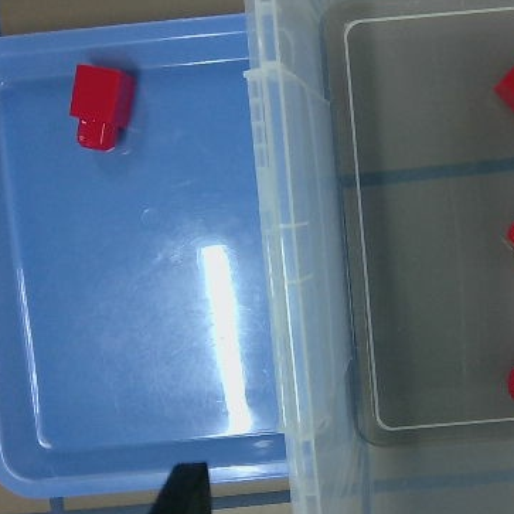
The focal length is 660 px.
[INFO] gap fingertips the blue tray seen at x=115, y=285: 15.4 in.
